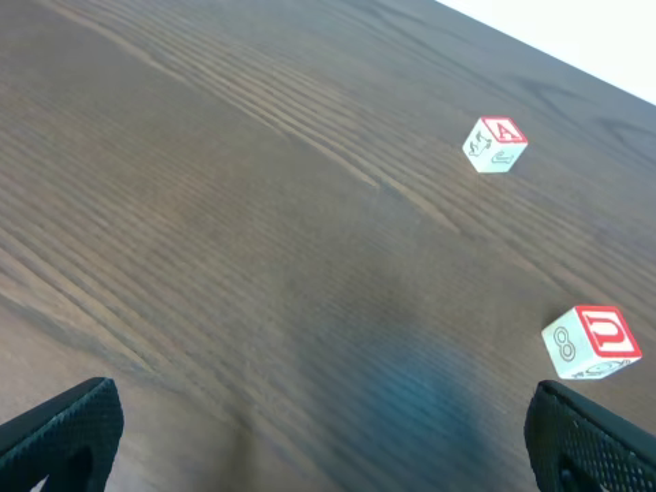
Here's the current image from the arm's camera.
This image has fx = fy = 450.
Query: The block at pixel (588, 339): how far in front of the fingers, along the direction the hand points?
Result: 115 mm
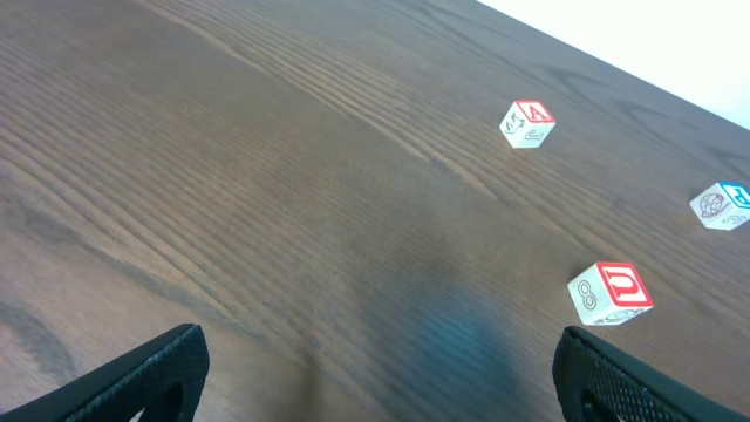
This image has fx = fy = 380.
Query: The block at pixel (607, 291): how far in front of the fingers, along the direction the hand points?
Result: 115 mm
